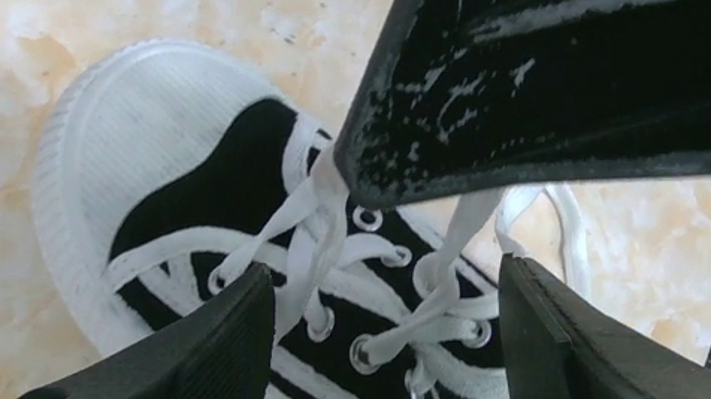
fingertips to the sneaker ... 7 cm
